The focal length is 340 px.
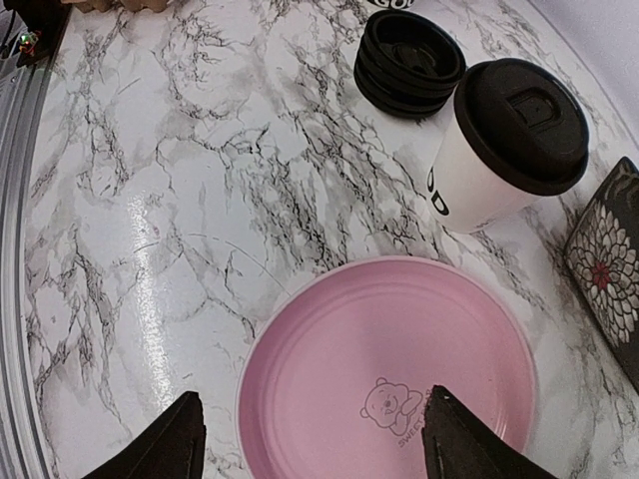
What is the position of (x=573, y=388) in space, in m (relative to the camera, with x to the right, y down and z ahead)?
(0.219, 0.127, 0.210)

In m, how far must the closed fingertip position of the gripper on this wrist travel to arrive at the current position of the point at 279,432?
0.133

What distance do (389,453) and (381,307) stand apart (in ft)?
0.335

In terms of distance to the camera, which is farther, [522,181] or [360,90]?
[360,90]

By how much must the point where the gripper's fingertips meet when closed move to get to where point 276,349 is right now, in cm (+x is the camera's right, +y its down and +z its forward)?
(-2.4, 2.0, 11.8)

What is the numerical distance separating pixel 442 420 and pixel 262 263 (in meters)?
0.181

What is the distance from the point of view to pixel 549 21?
0.371m

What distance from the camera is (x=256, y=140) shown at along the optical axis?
0.911 ft

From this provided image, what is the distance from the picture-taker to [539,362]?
0.718ft

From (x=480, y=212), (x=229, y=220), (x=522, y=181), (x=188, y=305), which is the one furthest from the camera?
(x=229, y=220)

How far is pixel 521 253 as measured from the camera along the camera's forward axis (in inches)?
9.76

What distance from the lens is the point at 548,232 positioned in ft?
0.837

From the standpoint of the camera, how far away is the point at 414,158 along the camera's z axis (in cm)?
27.4

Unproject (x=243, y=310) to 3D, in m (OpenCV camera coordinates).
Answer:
(-0.047, 0.051, 0.232)

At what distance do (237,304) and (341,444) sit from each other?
120 millimetres

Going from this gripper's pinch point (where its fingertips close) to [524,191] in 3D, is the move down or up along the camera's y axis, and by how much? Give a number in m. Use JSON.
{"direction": "up", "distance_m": 0.075}

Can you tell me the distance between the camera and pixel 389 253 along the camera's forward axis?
24.7 cm

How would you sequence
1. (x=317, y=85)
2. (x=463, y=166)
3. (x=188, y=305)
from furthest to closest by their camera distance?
(x=317, y=85) → (x=188, y=305) → (x=463, y=166)

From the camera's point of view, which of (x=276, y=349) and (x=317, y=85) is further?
(x=317, y=85)

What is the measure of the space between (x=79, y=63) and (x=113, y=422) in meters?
0.399

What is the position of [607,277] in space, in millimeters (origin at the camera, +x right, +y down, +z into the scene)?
(270, 37, 232)

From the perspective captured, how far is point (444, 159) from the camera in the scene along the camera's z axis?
20.2 cm

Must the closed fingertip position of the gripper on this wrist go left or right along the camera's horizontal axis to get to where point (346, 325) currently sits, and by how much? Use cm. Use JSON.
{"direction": "right", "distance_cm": 2.3}

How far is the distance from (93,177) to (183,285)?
0.463 feet

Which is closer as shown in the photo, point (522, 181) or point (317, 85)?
point (522, 181)

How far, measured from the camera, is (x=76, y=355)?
0.708 feet

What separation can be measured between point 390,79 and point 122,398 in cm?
31.2
